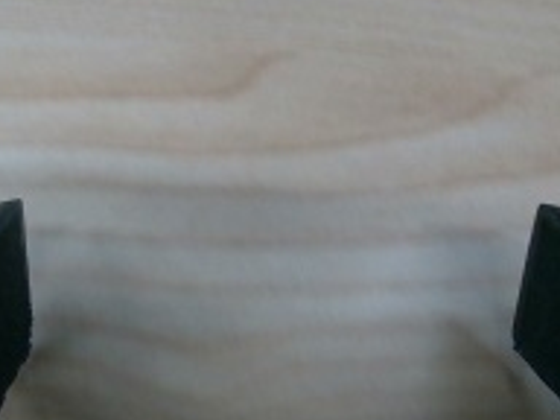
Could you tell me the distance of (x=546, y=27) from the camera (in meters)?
0.152

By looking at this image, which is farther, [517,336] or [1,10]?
[1,10]

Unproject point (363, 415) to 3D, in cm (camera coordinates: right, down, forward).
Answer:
(1.3, 3.3, 10.5)

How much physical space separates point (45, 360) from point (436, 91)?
9.5 centimetres

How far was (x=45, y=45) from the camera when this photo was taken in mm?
134

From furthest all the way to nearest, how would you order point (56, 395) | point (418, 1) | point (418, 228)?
point (418, 1), point (418, 228), point (56, 395)

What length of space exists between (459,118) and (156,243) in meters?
0.068

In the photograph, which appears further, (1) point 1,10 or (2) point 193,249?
(1) point 1,10

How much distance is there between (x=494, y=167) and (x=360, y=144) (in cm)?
2.7

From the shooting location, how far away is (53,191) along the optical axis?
0.117 meters

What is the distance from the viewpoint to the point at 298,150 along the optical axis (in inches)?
5.04

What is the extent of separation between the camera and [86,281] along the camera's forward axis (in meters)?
0.110

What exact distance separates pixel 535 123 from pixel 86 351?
3.96 inches

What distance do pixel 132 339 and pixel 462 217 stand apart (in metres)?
0.066

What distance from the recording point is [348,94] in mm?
136

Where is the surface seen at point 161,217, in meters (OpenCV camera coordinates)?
(-0.022, 0.001, 0.117)

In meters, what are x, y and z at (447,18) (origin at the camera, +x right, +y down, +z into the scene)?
(0.038, -0.044, 0.150)

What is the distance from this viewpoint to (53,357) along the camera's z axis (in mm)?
103

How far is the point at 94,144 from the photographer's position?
12.3 cm

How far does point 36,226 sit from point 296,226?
0.048m

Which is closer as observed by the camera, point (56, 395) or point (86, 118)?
point (56, 395)

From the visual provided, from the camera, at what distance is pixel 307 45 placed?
14.2 centimetres

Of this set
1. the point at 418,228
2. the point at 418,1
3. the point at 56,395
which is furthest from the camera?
the point at 418,1
